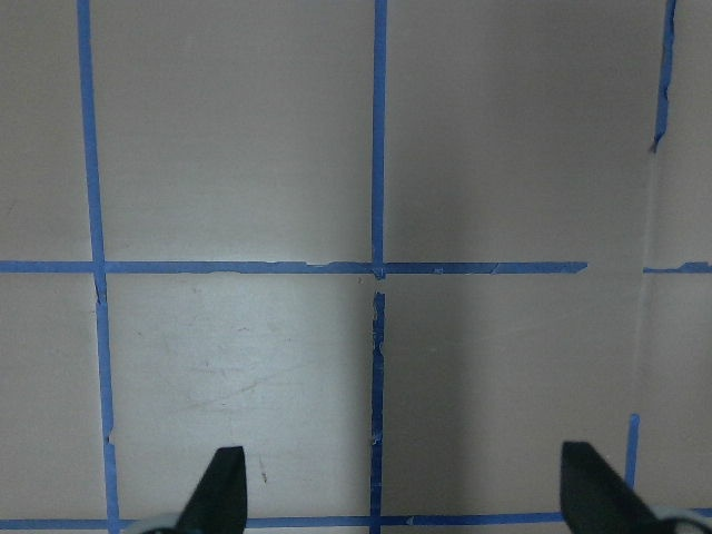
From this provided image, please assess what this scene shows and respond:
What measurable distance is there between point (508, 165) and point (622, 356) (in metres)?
0.206

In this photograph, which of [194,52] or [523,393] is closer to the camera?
[194,52]

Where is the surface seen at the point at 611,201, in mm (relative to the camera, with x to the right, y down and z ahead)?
(222, -59, 455)

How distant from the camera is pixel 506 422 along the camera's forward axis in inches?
18.85

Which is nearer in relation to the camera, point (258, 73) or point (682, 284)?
point (258, 73)

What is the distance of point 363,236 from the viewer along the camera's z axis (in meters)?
0.450

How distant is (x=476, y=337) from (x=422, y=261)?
0.281 feet

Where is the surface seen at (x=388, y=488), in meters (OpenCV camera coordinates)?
(0.028, 0.206, 0.483)

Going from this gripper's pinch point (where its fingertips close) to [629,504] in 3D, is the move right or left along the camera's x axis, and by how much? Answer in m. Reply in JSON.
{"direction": "right", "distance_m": 0.046}

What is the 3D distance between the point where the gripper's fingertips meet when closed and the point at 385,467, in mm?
344

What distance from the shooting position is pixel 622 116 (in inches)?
17.52

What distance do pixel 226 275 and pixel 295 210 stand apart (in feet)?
0.271

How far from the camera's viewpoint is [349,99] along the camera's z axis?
433 mm

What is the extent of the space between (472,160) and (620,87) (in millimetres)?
141

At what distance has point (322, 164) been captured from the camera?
44.0cm

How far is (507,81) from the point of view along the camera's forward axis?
0.437 meters

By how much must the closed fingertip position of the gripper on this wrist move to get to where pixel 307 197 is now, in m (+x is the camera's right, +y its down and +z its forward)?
(-0.057, -0.119, 0.283)

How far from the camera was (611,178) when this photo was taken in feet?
1.483

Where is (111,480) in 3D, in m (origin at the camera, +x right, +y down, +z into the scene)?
(-0.226, 0.193, 0.471)

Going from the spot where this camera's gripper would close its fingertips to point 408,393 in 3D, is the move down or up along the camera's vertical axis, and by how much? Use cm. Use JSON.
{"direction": "down", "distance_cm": 5.6}

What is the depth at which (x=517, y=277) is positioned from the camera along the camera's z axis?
460 mm

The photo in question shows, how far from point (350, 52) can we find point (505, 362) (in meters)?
0.302

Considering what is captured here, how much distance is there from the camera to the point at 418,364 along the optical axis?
0.467 m

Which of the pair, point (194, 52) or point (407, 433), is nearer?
point (194, 52)

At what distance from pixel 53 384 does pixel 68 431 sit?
0.045 meters
